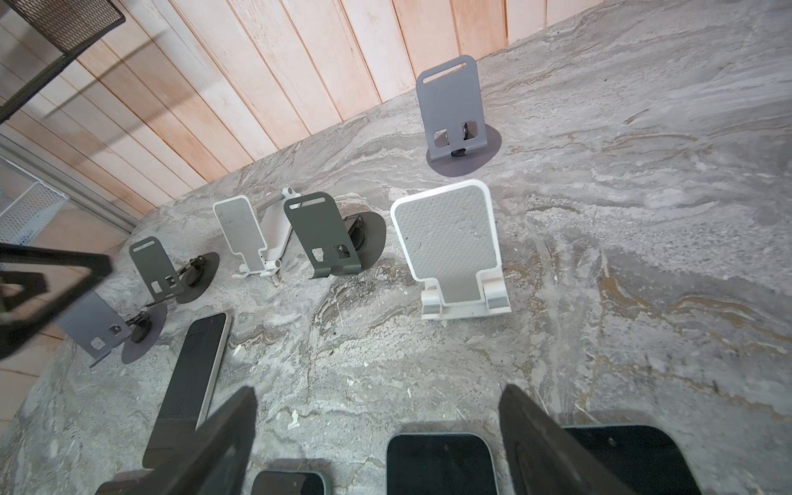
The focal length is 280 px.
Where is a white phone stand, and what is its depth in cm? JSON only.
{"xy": [444, 219], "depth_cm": 18.7}
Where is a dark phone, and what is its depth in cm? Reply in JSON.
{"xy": [636, 451], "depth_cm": 14.5}
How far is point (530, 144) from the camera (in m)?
0.294
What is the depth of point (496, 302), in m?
0.207
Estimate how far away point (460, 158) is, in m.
0.326
